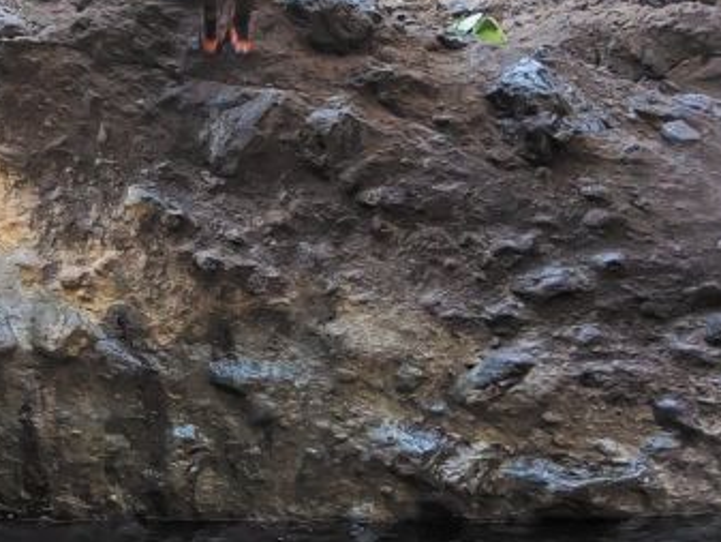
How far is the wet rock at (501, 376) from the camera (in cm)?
664.1
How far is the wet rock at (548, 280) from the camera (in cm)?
704.7
